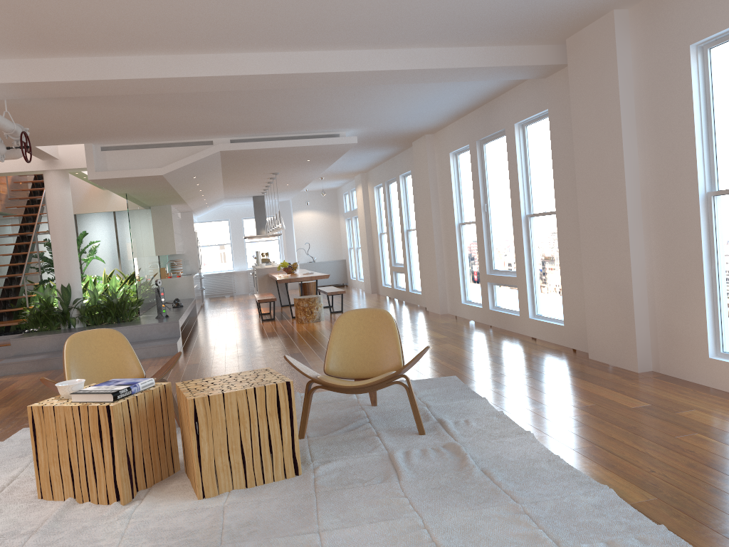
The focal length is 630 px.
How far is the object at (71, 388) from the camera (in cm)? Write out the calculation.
Edges: (55, 386), (84, 379)
Physical size ≈ 16.3 cm
Size in the image = √((84 − 55)² + (386 − 379)²) = 30 px
Depth = focal length × physical size / size in the image = 630 × 16.3 / 30 = 342.3 cm
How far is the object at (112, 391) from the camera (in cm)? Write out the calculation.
Edges: (75, 401), (152, 378)
Physical size ≈ 43.9 cm
Size in the image = √((152 − 75)² + (401 − 378)²) = 80 px
Depth = focal length × physical size / size in the image = 630 × 43.9 / 80 = 345.7 cm
